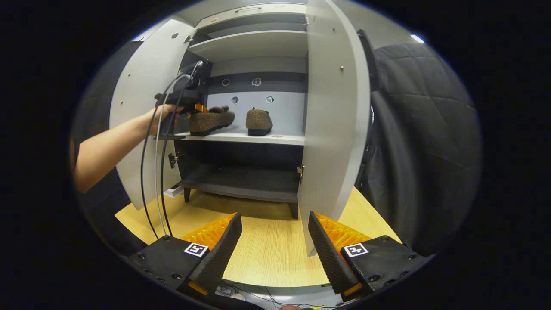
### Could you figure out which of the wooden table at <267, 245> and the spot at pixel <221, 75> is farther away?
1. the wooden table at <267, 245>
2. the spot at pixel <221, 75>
2. the spot at pixel <221, 75>

